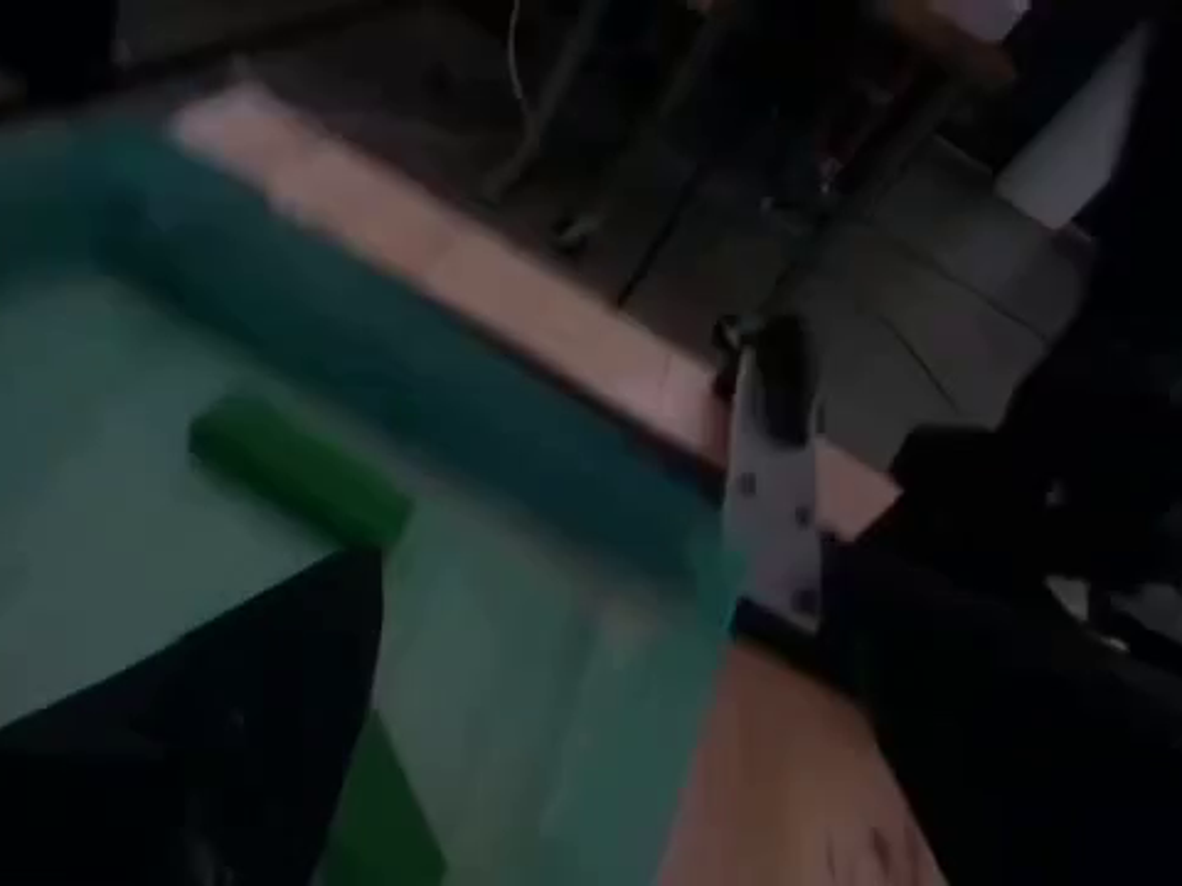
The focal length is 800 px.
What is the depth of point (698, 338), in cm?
233.9
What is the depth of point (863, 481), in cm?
44.2
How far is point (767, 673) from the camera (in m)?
0.32
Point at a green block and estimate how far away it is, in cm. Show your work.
Pixel: (252, 441)
Edges: (203, 414), (399, 533)
Apparent span = √((399 - 203)² + (533 - 414)²) = 229 px
Actual span ≈ 7.6 cm
Depth = focal length · actual span / apparent span = 800 · 7.6 / 229 = 26.6 cm
